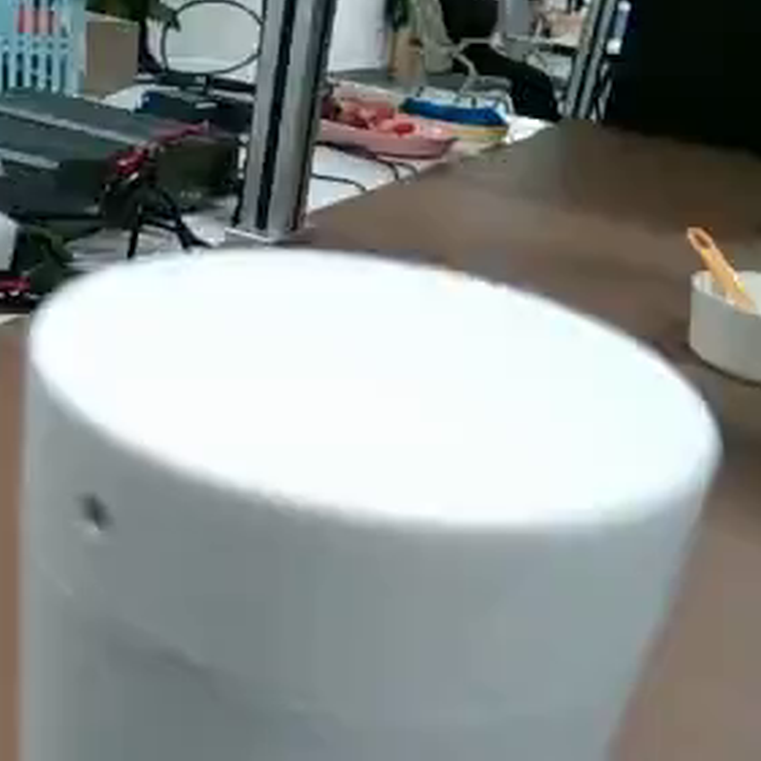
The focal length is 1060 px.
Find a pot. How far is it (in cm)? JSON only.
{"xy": [329, 672], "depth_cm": 7.3}
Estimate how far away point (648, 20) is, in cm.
171.7
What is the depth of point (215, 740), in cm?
7.9
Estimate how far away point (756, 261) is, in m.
0.98
